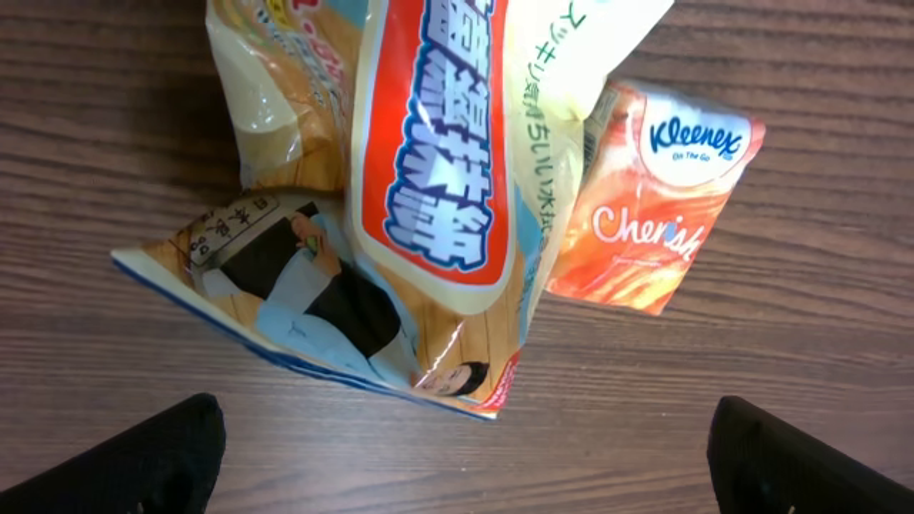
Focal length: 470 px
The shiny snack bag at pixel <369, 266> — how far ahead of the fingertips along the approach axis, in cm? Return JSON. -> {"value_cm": 4.0}
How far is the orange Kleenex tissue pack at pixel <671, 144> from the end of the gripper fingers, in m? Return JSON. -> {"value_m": 0.105}
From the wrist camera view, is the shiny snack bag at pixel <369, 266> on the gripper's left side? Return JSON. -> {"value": true}
